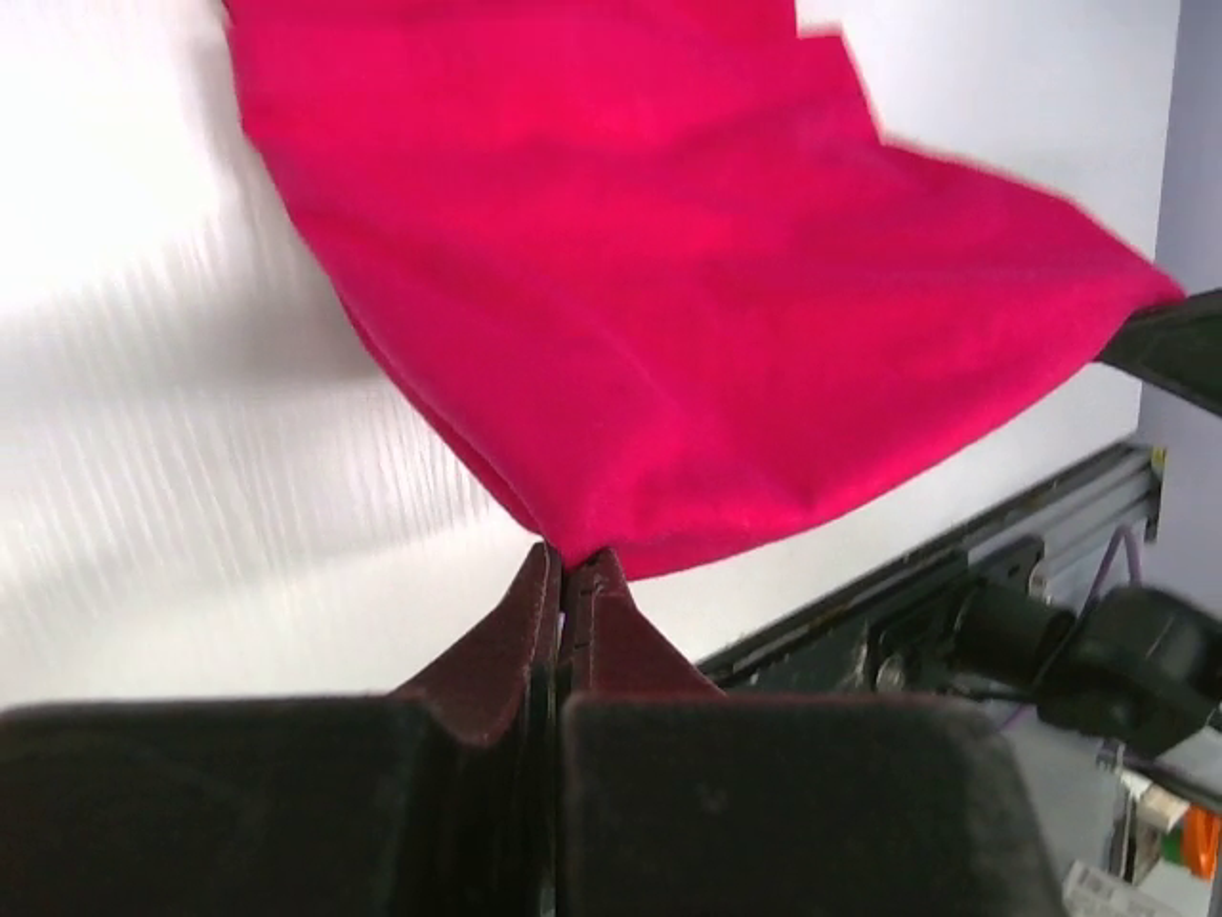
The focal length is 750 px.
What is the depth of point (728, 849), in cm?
3.0
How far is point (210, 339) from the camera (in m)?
0.223
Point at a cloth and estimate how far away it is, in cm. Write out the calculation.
Position in the image: (694, 314)
Opposite edges: (337, 288), (1175, 288)
Size in pixels = 1175 − 337 = 838 px
Actual size ≈ 25.6 cm
Distance from the camera = focal length × actual size / size in pixels = 750 × 25.6 / 838 = 22.9 cm
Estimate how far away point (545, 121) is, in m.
0.254
